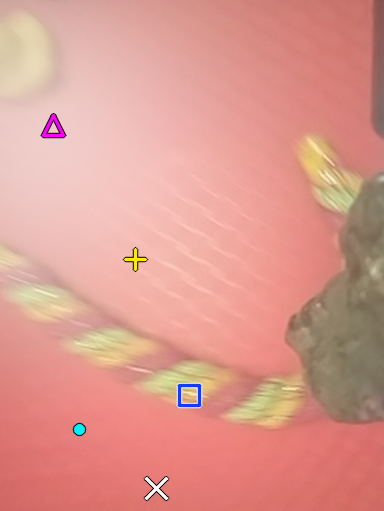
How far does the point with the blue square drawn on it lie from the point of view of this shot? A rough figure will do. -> 181 millimetres
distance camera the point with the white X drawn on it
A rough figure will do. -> 190 millimetres
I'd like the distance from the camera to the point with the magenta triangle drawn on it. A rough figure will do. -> 220 millimetres
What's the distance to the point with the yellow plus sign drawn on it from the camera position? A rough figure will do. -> 205 millimetres
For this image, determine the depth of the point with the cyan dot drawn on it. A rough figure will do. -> 199 millimetres
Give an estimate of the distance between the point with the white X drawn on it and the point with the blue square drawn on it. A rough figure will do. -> 44 millimetres
